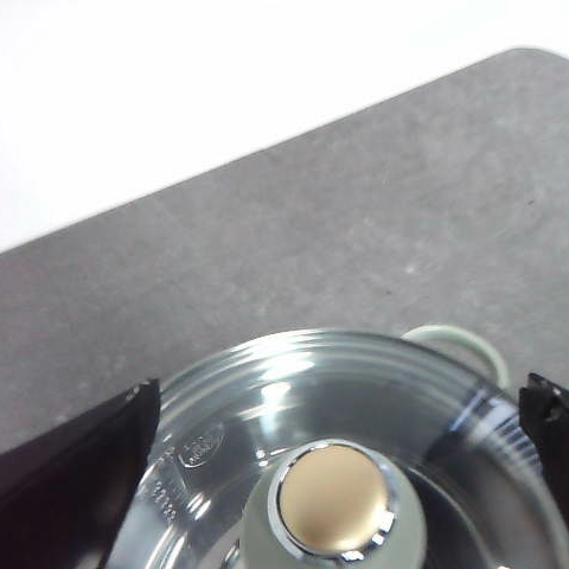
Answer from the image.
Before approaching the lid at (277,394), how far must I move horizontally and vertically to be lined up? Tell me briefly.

Adjust 3.8cm to the left and 9.7cm down.

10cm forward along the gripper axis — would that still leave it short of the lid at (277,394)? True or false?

True.

